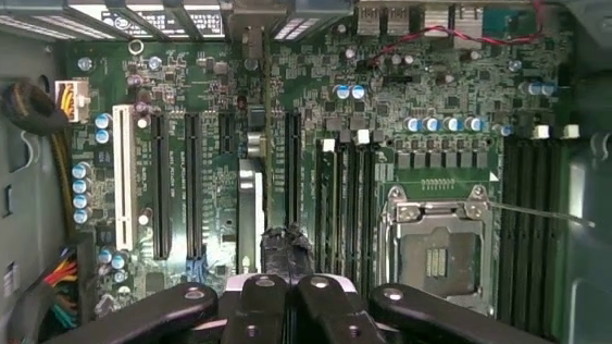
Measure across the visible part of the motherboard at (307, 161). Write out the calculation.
Physical size ~ 27.2 cm
Opposite edges: (75, 164), (503, 160)
Size in the image = sqrt((503 - 75)**2 + (164 - 160)**2) = 428 px
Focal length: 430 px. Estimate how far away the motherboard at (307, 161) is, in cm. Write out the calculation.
Distance from the camera = focal length * physical size / size in the image = 430 * 27.2 / 428 = 27.3 cm
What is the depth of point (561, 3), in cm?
23.9
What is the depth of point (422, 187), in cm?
27.6
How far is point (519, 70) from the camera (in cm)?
27.6
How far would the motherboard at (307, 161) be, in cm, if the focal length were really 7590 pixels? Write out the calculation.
Distance from the camera = focal length * physical size / size in the image = 7590 * 27.2 / 428 = 482.4 cm
